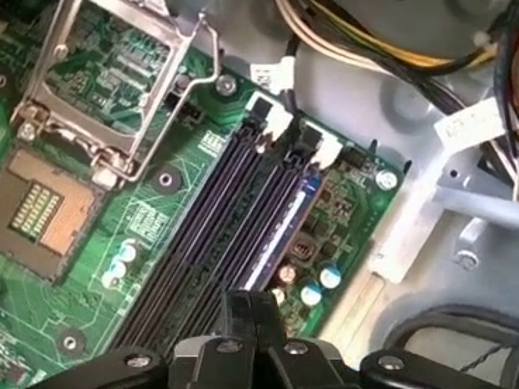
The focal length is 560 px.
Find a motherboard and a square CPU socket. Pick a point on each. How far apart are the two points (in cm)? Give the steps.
Motherboard: at (17, 183), depth ~ 21.6 cm
Square CPU socket: at (35, 211), depth ~ 21.7 cm
Offset in the image plane ~ 1.3 cm
Depth offset = 21.7 - 21.6 = 0.1 cm
Distance = sqrt(offset in the image plane**2 + depth offset**2) = sqrt(1.3**2 + 0.1**2) = 1.3 cm
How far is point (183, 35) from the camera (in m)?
0.191
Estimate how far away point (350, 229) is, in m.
0.219
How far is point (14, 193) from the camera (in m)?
0.216
